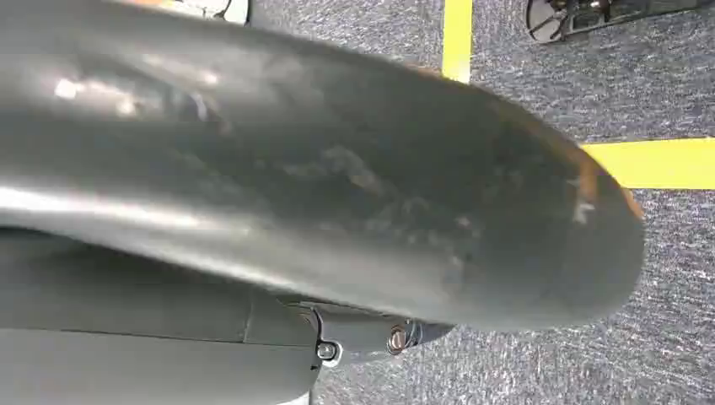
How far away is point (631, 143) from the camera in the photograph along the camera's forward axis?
1.523 ft

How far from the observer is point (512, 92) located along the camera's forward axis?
0.568m

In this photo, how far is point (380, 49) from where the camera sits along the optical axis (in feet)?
2.506

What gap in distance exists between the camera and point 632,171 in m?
0.462
